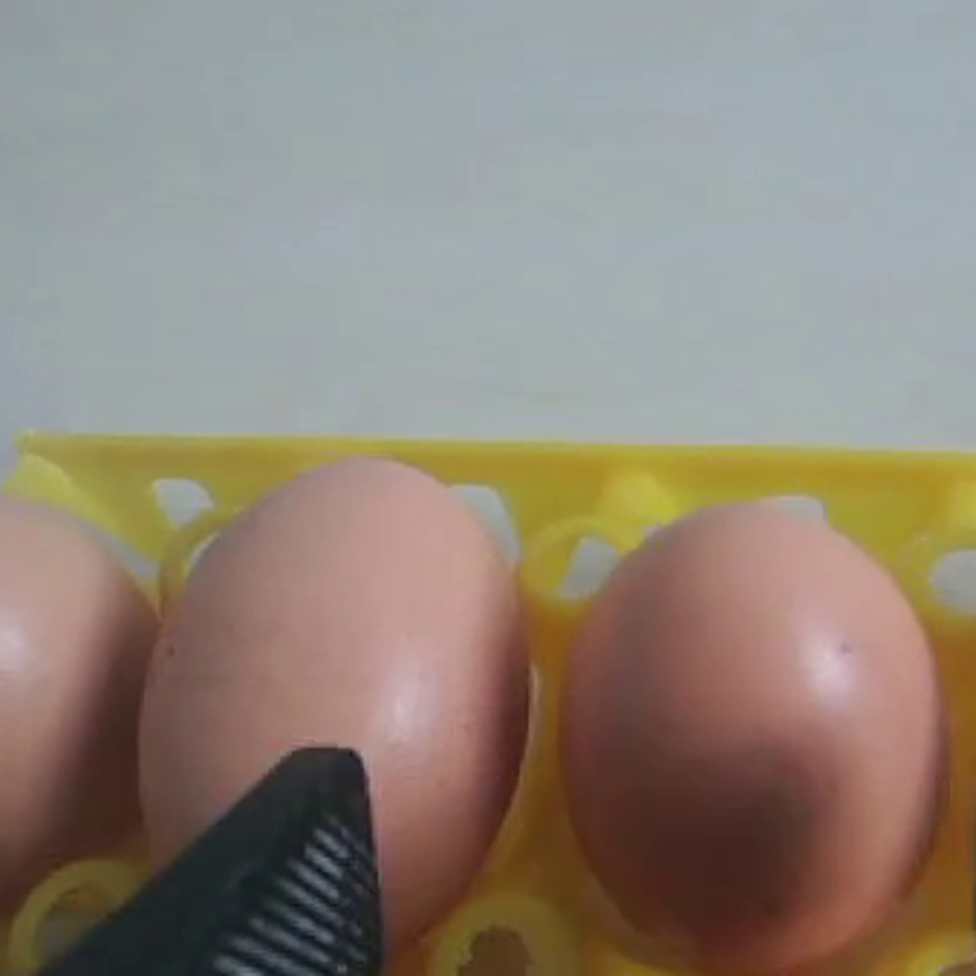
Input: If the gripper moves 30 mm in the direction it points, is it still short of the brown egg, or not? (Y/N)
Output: N.
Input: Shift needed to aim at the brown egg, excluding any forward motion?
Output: 8 mm to the right, 2 mm up.
